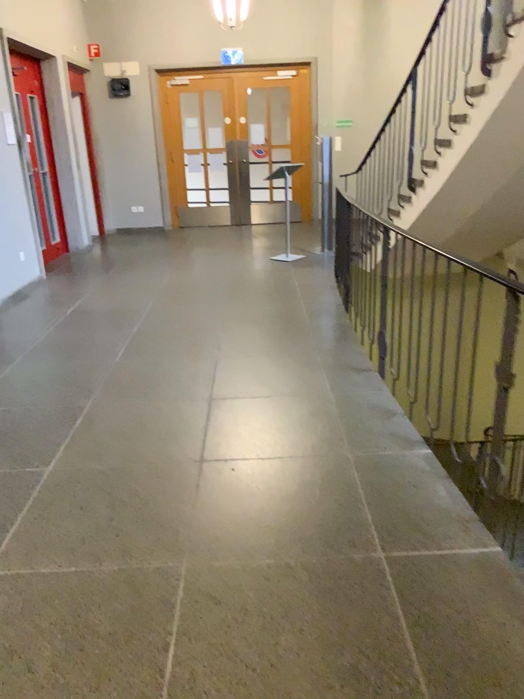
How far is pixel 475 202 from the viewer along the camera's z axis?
4.63 metres

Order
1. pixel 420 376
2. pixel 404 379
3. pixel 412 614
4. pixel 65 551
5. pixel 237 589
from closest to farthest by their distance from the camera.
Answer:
pixel 412 614
pixel 237 589
pixel 65 551
pixel 420 376
pixel 404 379

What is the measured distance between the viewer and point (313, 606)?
1.82m

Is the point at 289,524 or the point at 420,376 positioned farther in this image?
the point at 420,376

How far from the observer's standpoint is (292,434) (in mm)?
2896

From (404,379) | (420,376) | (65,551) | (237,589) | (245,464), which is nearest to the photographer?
(237,589)

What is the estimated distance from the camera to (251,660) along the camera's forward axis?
1.64 m

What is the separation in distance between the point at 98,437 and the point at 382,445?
55.6 inches

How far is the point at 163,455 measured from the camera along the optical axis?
2.74m

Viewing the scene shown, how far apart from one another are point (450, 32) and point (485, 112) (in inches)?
37.2

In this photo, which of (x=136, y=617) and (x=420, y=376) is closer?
(x=136, y=617)

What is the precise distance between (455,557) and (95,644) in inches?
47.5

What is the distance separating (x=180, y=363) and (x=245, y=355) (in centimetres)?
45

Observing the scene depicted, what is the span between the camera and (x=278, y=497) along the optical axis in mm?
2387

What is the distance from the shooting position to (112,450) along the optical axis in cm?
280

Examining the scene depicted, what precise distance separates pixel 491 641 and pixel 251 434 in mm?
1489

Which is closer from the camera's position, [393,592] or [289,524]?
[393,592]

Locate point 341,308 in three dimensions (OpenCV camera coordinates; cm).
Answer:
(68, -28, 493)

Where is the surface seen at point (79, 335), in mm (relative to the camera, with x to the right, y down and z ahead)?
(-1395, -46, 4449)

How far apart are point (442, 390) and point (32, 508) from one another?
1.82 metres

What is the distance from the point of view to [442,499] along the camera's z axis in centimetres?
232

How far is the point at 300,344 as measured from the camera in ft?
13.6

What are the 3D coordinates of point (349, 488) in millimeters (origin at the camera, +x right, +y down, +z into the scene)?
(370, 615, 2426)
